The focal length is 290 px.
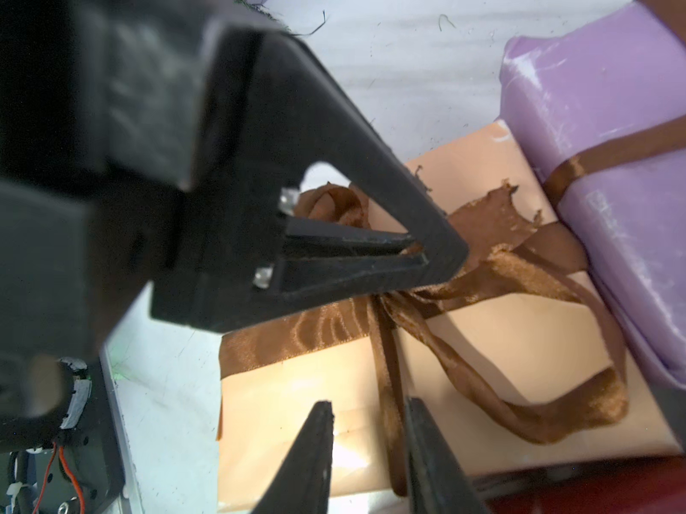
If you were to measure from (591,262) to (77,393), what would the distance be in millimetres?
362

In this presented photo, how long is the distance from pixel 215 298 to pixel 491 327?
94mm

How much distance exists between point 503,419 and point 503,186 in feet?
0.27

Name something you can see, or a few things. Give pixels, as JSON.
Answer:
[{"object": "brown strand", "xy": [390, 400]}]

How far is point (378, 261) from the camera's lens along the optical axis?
0.09 metres

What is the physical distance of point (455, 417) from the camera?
0.10 metres

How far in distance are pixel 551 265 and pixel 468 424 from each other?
0.200 feet

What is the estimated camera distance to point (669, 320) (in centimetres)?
7.7

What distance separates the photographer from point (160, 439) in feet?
0.76

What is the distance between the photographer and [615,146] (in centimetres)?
9.4

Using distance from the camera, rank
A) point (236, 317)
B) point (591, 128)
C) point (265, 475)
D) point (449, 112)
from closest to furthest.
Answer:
point (236, 317)
point (591, 128)
point (265, 475)
point (449, 112)

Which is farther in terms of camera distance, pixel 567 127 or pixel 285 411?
pixel 285 411

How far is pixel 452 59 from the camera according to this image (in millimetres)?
235

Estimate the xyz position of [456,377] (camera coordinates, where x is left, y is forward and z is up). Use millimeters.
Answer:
(-41, 101, -40)

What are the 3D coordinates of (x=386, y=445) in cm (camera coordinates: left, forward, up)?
(-1.6, 10.6, -6.4)

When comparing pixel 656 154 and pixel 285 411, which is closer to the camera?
pixel 656 154

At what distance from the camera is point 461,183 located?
0.13 metres

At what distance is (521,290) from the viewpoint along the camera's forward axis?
0.340 feet
